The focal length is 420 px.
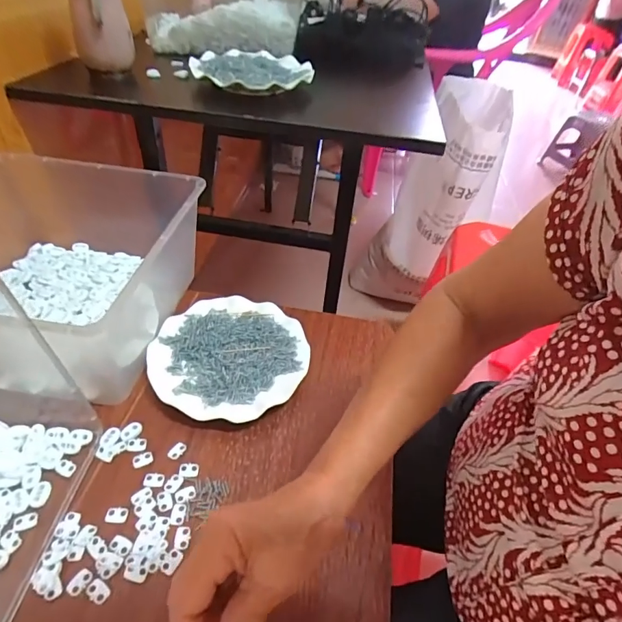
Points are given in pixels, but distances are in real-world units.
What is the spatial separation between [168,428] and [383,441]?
0.850 feet

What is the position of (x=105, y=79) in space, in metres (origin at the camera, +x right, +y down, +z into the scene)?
(-0.314, -0.353, 0.647)

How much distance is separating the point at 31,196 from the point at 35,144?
82mm

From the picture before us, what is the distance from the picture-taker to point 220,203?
1892mm

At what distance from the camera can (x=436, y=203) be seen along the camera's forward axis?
113.5 centimetres

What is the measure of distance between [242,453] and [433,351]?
0.231 meters

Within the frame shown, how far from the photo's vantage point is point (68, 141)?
0.628 meters

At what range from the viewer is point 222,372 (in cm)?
49.3

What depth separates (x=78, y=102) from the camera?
22.70 inches

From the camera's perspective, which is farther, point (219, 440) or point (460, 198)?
point (460, 198)

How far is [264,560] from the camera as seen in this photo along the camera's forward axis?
0.238 m

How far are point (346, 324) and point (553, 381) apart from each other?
358 mm

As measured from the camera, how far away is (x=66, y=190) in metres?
0.615

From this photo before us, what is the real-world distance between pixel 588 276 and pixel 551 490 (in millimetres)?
132

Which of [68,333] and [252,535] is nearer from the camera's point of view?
[252,535]

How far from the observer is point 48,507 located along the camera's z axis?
0.378 m

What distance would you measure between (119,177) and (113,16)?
230 mm

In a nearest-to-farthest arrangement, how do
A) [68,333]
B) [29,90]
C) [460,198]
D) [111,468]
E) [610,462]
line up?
[610,462] → [68,333] → [111,468] → [29,90] → [460,198]

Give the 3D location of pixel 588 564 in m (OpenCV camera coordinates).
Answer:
(0.150, 0.137, 0.229)

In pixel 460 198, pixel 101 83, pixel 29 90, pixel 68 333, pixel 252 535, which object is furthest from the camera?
pixel 460 198

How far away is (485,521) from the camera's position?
31.1 cm

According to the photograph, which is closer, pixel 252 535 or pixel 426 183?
pixel 252 535

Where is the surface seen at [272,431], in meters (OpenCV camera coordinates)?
(-0.042, 0.131, 0.458)
